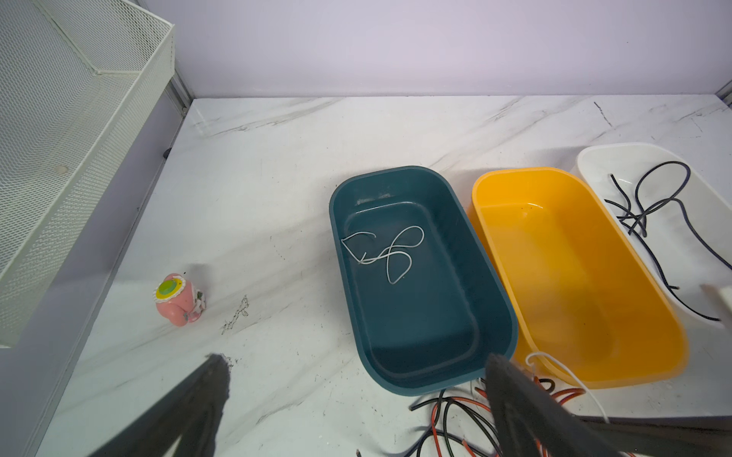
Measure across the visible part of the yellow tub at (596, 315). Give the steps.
Physical size ≈ 24.7 cm
Edges: (543, 168), (612, 386)
Size in the image = √((612 - 543)² + (386 - 168)²) = 229 px
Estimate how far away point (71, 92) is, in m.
0.306
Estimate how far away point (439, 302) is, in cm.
32.6
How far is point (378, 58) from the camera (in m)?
0.508
